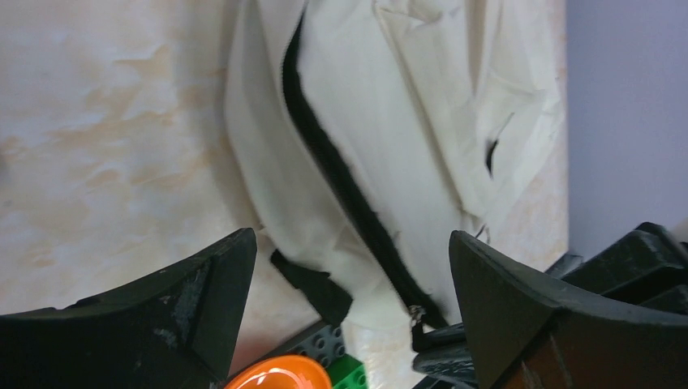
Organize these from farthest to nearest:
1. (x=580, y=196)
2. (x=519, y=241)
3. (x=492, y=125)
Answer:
(x=580, y=196) > (x=519, y=241) > (x=492, y=125)

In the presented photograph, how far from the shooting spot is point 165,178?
0.623 feet

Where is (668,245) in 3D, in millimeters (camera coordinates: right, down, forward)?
(137, 22, 150)

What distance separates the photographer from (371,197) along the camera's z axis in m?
0.173

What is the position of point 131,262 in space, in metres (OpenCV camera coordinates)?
(-0.114, 0.035, 0.181)

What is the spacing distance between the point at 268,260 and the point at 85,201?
0.107 meters

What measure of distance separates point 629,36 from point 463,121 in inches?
18.55

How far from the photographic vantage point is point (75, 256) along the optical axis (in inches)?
6.51

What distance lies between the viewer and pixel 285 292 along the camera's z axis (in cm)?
24.4

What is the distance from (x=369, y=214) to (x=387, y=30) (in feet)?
0.633

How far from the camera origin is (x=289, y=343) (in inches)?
9.62

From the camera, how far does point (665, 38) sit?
21.11 inches

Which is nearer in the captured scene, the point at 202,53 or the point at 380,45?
the point at 202,53

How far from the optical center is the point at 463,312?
128 mm

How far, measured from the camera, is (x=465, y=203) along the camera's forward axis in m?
0.375

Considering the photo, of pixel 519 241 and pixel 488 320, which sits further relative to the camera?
pixel 519 241

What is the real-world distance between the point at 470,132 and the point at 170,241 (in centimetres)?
26.3

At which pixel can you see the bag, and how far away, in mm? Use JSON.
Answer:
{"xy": [406, 138], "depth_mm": 319}
